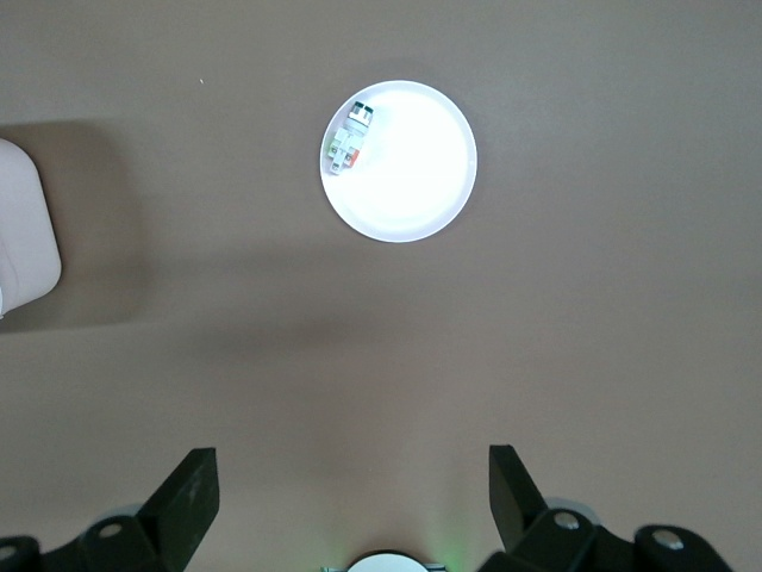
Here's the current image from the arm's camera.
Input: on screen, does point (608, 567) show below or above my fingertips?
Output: In the image, point (608, 567) is below the fingertips.
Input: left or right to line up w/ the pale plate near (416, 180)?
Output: Right, as far as I can tell.
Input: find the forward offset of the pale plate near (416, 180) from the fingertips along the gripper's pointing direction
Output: 0.414 m ahead.
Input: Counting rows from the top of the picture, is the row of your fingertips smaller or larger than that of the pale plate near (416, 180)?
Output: The row number is larger for the fingertips.
